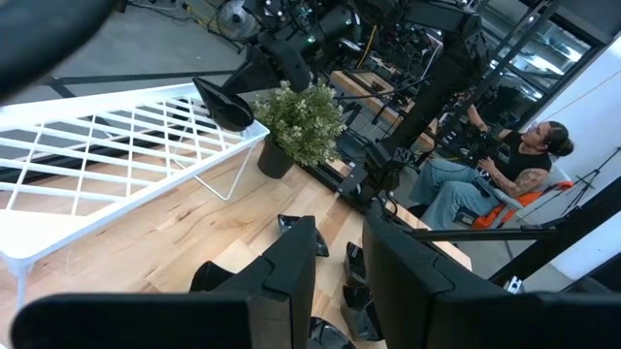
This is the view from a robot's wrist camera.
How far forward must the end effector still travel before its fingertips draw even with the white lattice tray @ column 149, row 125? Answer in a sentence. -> Counting only the direction the gripper points, the white lattice tray @ column 149, row 125 is ahead of the jaw tips by 27.5 cm.
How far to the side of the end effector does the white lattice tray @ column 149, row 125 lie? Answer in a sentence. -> The lateral offset of the white lattice tray @ column 149, row 125 from the gripper fingertips is 20.5 cm to the left.
